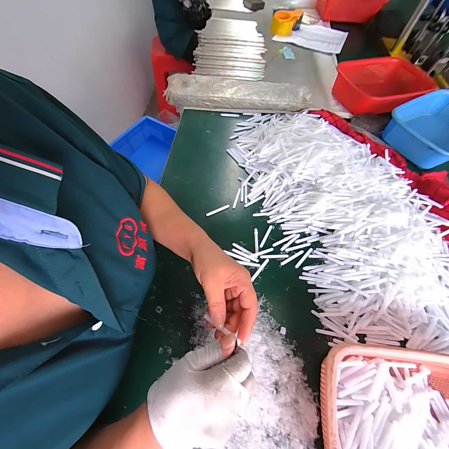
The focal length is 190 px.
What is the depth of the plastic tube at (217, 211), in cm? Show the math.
Opposite edges: (206, 215), (229, 205)
Actual span ≈ 6.0 cm
Apparent span = √((229 - 206)² + (215 - 205)²) = 25 px
Depth = focal length · actual span / apparent span = 190 · 6.0 / 25 = 45.6 cm
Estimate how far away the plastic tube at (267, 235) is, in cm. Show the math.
Opposite edges: (272, 225), (260, 247)
Actual span ≈ 5.7 cm
Apparent span = √((272 - 260)² + (247 - 225)²) = 25 px
Depth = focal length · actual span / apparent span = 190 · 5.7 / 25 = 43.3 cm
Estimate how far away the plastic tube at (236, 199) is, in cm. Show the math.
Opposite edges: (240, 188), (233, 209)
Actual span ≈ 5.4 cm
Apparent span = √((240 - 233)² + (209 - 188)²) = 22 px
Depth = focal length · actual span / apparent span = 190 · 5.4 / 22 = 46.6 cm
